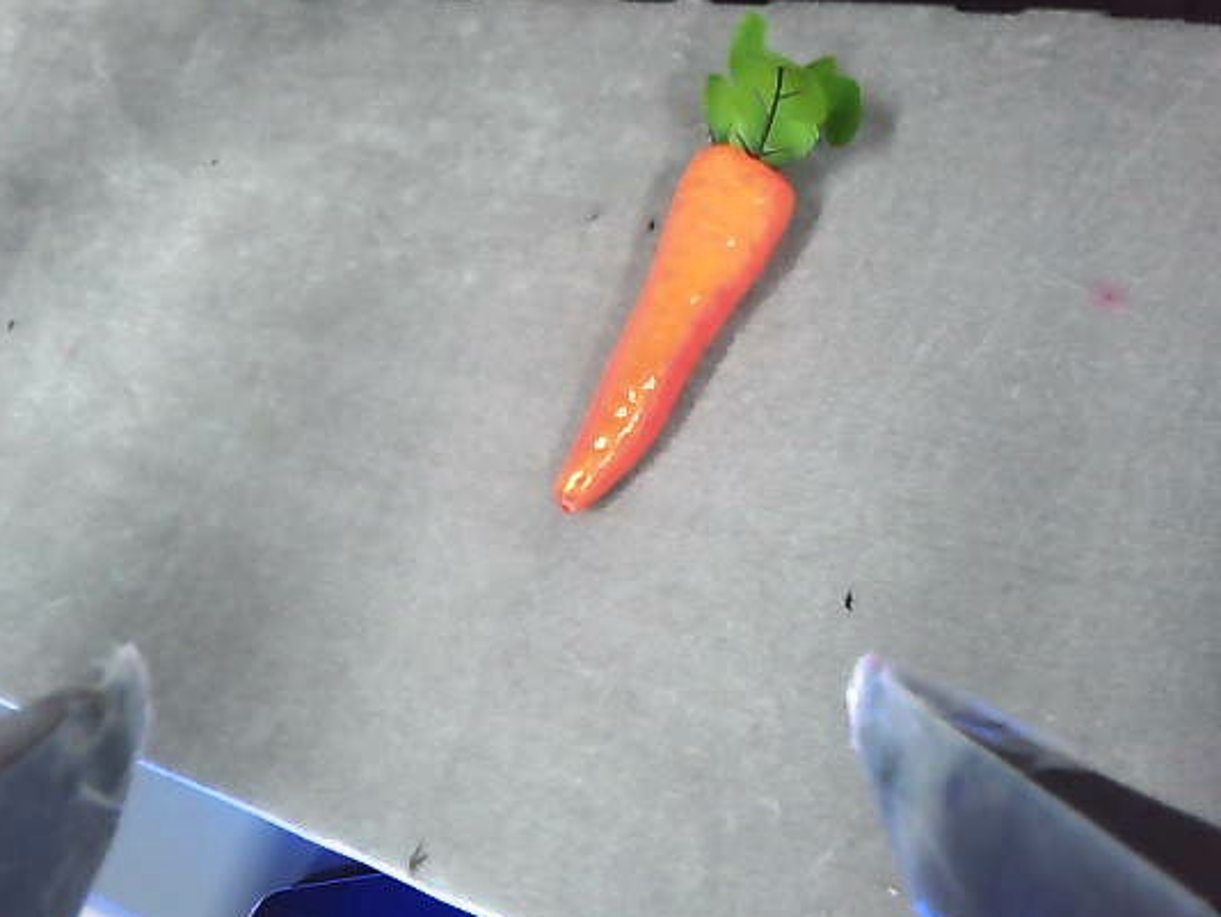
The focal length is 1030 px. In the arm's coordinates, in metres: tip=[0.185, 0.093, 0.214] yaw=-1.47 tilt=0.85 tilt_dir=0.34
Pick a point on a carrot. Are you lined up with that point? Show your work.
Carrot: pixel (677, 321)
Going straight down, the gripper lands at: (679, 857)
Gap right in the image ≈ 0.014 m
Gap up in the image ≈ 0.169 m
Image right, in the arm's axes = (cos(yaw), sin(yaw)) = (cos(-1.47), sin(-1.47)) = (0.101, -0.995)
Image up, in the arm's axes = (-sin(yaw), cos(yaw)) = (0.995, 0.101)
Move = gap right * image right + gap up * image up = 0.014 * (0.101, -0.995) + 0.169 * (0.995, 0.101) = (0.170, 0.003) m
New position = tip + move = (0.185, 0.093) + (0.170, 0.003) = (0.355, 0.096) m
Length of the move = sqrt(0.170^2 + 0.003^2) = 0.170 m
Lined up (within 0.02 m)? 0.170 >= 0.02, so no
